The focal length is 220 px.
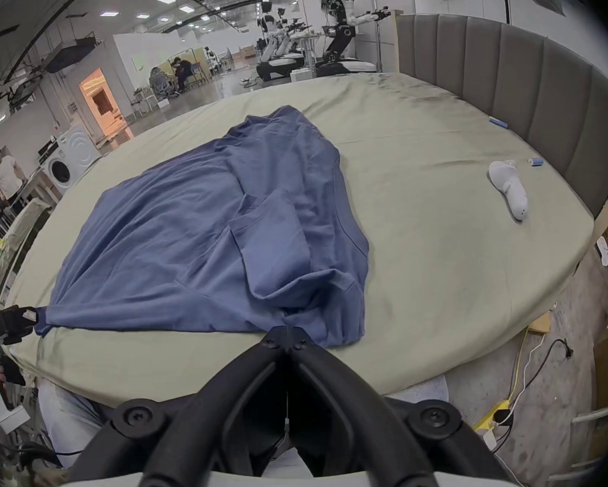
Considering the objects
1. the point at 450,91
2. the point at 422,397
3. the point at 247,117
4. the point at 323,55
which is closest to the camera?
the point at 422,397

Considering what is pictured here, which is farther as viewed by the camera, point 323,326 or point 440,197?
point 440,197

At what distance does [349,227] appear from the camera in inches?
9.70

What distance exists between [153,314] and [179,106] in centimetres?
522.4

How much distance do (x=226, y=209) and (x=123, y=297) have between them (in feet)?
0.644

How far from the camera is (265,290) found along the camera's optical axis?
197 millimetres

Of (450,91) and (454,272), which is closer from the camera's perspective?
(454,272)

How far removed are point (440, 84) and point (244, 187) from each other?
0.939 metres

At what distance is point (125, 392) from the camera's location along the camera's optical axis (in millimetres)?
142

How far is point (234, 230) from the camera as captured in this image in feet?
0.851

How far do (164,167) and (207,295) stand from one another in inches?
16.10

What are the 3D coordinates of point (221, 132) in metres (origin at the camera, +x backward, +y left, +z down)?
(-0.524, 0.227, -0.314)

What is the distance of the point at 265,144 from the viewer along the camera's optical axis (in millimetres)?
380

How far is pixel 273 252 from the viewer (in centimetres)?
22.1

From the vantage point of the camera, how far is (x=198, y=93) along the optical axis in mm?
4053

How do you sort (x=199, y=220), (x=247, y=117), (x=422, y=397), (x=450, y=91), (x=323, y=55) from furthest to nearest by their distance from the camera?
(x=323, y=55), (x=450, y=91), (x=247, y=117), (x=199, y=220), (x=422, y=397)

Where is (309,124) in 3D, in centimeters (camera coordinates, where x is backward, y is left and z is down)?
(-42.2, -1.6, -25.9)

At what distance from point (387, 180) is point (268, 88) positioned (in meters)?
0.886

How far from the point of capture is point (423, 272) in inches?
8.05

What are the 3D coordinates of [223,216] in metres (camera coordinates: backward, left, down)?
(-0.284, 0.112, -0.038)

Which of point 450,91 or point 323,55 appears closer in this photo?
point 450,91

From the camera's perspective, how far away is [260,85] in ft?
9.967

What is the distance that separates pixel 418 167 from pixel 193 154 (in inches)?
19.02
